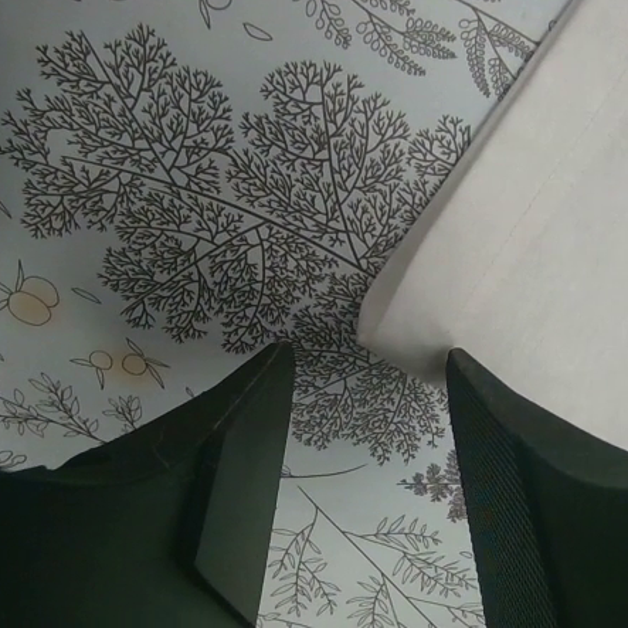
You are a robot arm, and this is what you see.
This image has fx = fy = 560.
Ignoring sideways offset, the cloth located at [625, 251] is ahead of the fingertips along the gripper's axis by 2.2cm.
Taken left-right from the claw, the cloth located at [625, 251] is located 7.0cm right.
